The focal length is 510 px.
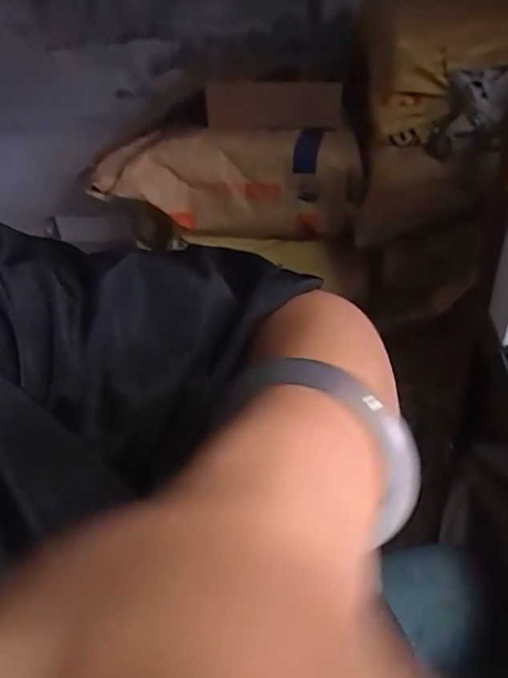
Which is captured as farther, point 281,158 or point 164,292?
point 281,158

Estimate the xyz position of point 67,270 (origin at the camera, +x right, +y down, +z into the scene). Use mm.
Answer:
(-86, -32, 234)

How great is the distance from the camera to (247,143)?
991 millimetres

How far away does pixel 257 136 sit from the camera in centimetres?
98.3

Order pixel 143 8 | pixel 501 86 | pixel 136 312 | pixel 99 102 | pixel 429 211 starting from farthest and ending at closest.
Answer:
pixel 99 102 → pixel 143 8 → pixel 429 211 → pixel 501 86 → pixel 136 312

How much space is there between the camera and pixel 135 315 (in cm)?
23.3

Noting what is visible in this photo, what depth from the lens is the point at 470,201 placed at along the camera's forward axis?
934mm

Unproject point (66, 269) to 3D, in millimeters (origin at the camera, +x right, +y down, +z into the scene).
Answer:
(-87, -32, 234)

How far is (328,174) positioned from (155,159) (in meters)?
0.343

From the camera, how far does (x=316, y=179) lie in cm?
96.8

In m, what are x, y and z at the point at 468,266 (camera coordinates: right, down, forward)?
(0.452, -0.153, 1.070)

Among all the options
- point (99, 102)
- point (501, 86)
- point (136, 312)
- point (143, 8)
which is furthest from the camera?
point (99, 102)

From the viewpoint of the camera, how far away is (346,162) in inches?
36.19

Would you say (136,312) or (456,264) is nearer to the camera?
(136,312)

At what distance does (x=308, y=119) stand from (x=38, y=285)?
3.043 feet

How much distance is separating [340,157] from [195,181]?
11.19 inches

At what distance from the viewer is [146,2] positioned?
1177 mm

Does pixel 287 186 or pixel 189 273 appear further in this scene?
pixel 287 186

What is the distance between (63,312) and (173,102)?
1.287 m

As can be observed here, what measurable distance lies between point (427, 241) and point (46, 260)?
93.2 cm

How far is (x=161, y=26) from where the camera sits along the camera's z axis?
119.0 cm

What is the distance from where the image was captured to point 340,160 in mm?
928

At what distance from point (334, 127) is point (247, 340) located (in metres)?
0.891
